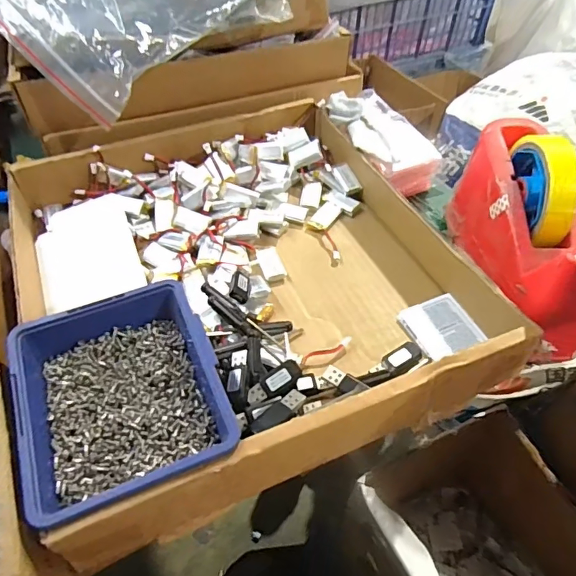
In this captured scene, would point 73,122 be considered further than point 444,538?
No

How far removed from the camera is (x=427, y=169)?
510mm

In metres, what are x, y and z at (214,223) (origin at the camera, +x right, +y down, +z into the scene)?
(-0.072, -0.062, 0.456)

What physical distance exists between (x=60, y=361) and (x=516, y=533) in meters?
0.853

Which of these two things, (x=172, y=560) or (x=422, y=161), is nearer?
(x=422, y=161)

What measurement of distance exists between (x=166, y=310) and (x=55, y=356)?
8.5cm

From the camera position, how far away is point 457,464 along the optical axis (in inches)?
37.76

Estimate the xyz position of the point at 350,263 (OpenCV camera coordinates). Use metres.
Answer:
(0.060, -0.024, 0.457)

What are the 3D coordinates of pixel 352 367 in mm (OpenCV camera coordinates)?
(52, 64, 378)

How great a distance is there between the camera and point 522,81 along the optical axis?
3.689 feet

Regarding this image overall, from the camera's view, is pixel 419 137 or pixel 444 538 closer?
pixel 419 137

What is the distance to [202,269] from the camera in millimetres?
431

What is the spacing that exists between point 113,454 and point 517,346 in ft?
0.934

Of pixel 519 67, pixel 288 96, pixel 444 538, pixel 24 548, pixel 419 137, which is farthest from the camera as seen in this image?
pixel 519 67

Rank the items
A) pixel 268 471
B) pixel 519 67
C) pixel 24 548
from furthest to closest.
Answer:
pixel 519 67 > pixel 268 471 > pixel 24 548

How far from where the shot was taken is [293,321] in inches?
16.00

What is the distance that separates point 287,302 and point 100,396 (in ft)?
0.566

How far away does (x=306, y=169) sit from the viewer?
53.2 cm

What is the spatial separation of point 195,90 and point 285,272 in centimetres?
26.0

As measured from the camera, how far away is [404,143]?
51.0 centimetres

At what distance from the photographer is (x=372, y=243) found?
476 millimetres

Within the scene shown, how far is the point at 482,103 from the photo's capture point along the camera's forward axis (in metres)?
1.123

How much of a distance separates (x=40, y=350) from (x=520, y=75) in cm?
122.8
